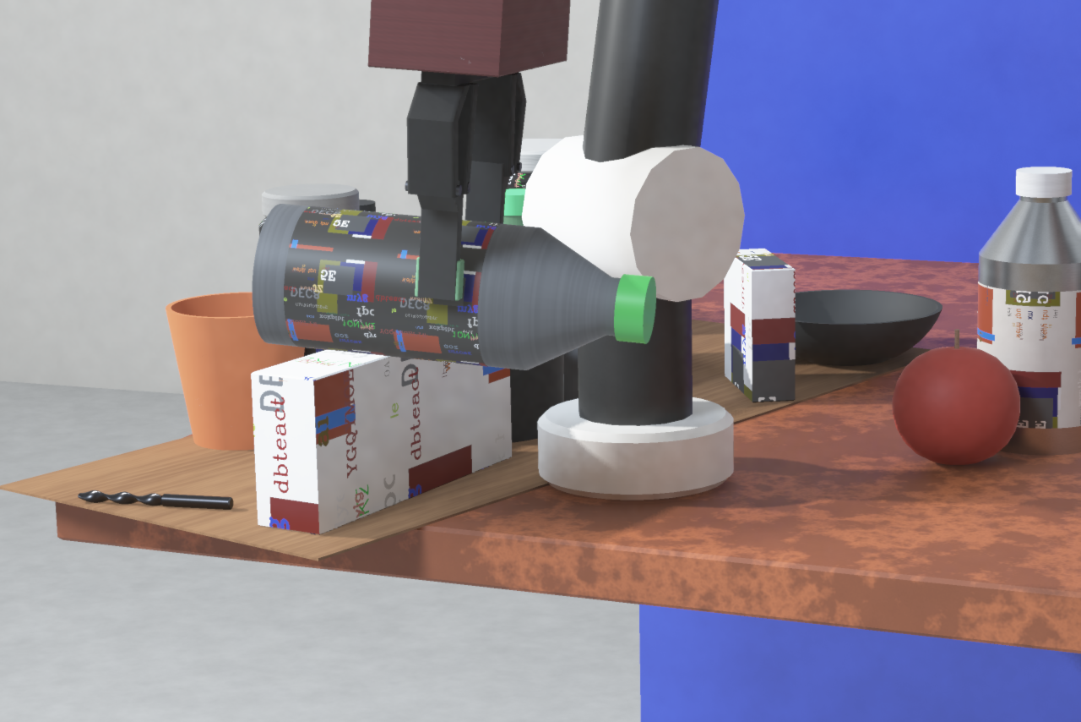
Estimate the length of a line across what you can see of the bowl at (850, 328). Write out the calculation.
Actual size ≈ 8.8 cm
Edges: (795, 328), (931, 328)
Size in pixels = 931 - 795 = 136 px
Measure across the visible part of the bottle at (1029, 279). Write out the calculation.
Actual size ≈ 15.6 cm
Edges: (1029, 167), (1029, 454)
Size in pixels = 454 - 167 = 287 px
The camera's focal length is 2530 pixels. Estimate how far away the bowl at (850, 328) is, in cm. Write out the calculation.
Depth = focal length · actual size / size in pixels = 2530 · 8.8 / 136 = 163.7 cm
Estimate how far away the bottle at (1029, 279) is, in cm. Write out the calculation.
Depth = focal length · actual size / size in pixels = 2530 · 15.6 / 287 = 137.5 cm
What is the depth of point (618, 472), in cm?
129.3
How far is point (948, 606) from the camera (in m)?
1.156
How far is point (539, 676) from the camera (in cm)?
334.1
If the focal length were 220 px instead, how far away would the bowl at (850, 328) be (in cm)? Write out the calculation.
Depth = focal length · actual size / size in pixels = 220 · 8.8 / 136 = 14.2 cm
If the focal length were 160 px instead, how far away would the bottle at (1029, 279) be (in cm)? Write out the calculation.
Depth = focal length · actual size / size in pixels = 160 · 15.6 / 287 = 8.7 cm
